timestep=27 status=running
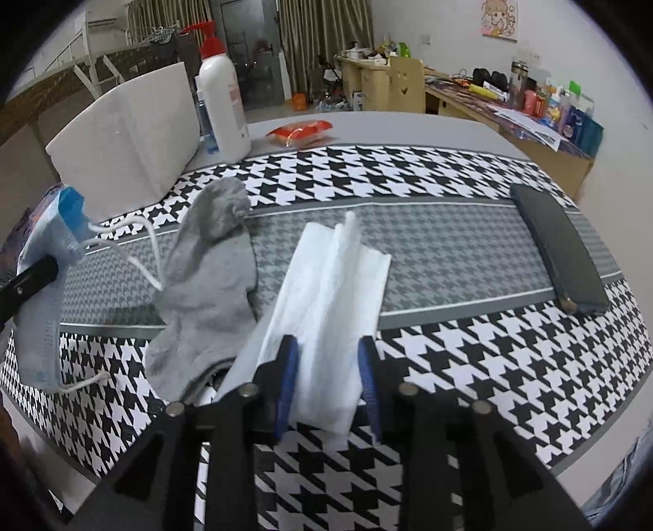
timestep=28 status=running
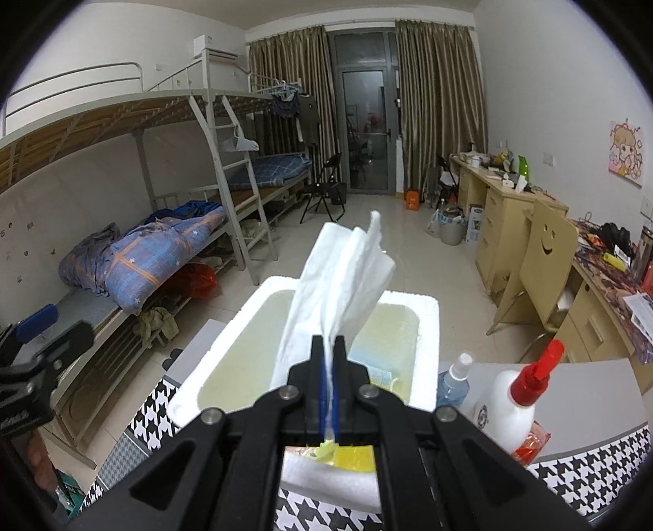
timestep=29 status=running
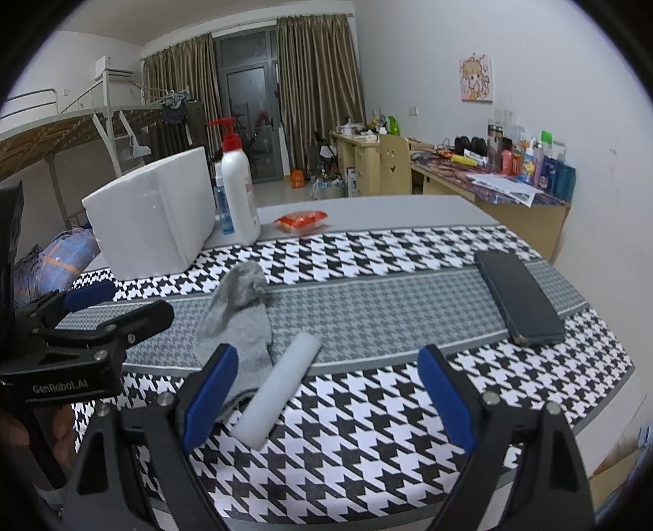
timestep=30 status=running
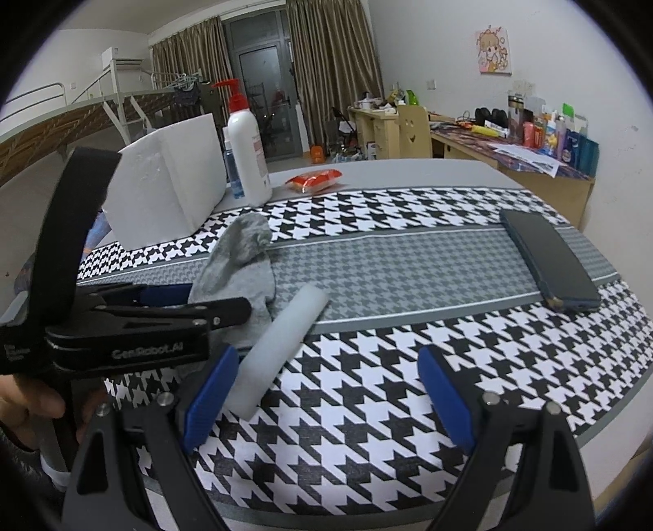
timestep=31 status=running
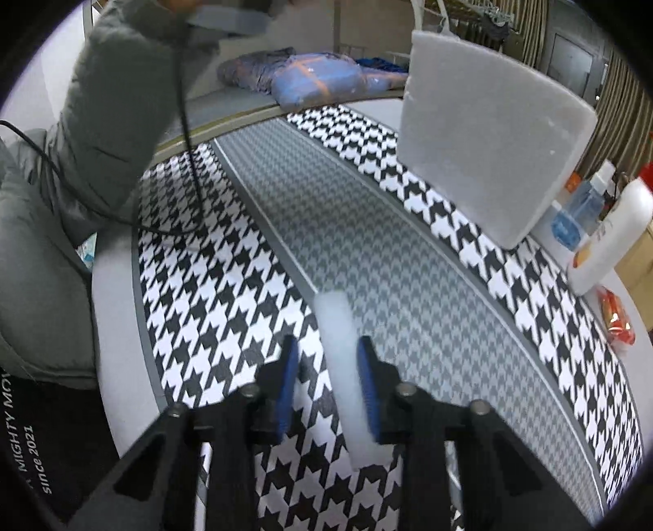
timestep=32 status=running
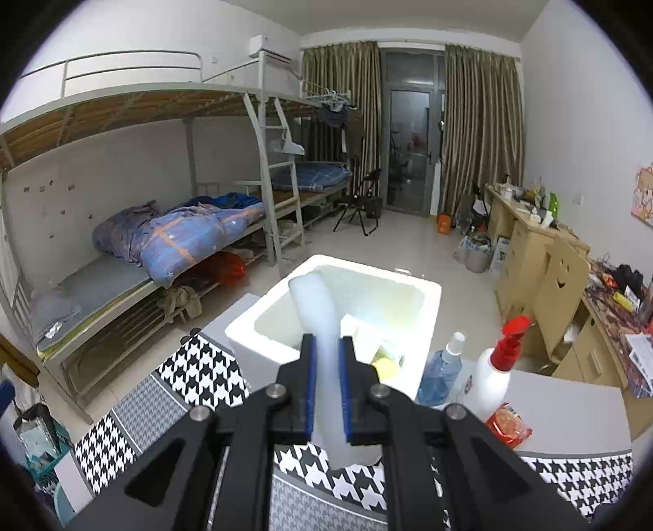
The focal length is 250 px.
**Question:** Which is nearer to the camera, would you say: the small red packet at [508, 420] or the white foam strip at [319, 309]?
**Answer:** It's the white foam strip.

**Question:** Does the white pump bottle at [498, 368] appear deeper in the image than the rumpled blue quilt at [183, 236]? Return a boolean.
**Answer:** false

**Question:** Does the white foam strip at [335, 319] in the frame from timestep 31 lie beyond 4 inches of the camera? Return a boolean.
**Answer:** true

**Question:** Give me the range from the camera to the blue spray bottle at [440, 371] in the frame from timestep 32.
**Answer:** It's roughly 10.7 inches from the lens.

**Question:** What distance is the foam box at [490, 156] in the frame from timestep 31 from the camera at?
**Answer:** I'd estimate 6.1 inches.

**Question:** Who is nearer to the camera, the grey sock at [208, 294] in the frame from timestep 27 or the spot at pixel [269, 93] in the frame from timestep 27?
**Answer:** The grey sock at [208, 294] in the frame from timestep 27, I think.

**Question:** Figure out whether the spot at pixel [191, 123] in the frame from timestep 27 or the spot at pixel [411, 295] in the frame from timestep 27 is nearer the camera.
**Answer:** The nearer one is the spot at pixel [411, 295] in the frame from timestep 27.

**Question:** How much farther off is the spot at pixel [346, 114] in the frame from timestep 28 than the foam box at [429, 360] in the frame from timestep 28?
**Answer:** Roughly 111.7 inches farther from the camera.

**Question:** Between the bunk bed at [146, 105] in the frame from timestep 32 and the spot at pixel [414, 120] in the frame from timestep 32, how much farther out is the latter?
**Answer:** Close to 75.5 inches.

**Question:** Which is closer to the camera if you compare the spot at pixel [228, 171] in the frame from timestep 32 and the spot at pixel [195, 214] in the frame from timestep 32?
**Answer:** The spot at pixel [195, 214] in the frame from timestep 32 is in front.

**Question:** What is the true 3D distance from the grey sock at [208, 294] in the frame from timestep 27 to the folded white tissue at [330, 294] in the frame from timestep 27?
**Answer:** It comes to 3.5 inches.

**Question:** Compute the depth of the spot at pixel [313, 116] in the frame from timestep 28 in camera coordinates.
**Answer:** Maybe 110.2 inches.

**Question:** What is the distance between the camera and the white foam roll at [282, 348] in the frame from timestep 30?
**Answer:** About 5.9 inches.

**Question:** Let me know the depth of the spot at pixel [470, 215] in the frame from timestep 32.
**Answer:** That's 105.3 inches.

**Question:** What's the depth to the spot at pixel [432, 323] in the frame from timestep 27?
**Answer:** Its depth is about 5.5 inches.

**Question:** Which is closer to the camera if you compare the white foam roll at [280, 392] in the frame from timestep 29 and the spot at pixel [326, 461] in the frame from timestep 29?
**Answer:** The closer one is the spot at pixel [326, 461] in the frame from timestep 29.

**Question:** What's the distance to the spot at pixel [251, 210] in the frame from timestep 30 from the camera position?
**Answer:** Maybe 13.5 inches.

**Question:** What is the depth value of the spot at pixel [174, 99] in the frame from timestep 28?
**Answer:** 44.1 inches or so.

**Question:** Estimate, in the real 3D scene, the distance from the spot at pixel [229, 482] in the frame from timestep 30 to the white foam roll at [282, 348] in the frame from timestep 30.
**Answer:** That's roughly 3.6 inches.

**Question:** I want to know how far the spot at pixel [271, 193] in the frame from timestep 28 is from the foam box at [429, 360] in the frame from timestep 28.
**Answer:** 100.3 inches or so.

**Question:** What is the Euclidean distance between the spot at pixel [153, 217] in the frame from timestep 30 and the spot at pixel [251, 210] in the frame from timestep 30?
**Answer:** It comes to 5.9 inches.

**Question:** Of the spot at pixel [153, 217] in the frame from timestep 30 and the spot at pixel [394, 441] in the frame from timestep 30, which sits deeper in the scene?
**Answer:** Looks like the spot at pixel [153, 217] in the frame from timestep 30.

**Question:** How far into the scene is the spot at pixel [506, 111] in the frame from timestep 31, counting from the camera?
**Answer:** Maybe 4.6 inches.

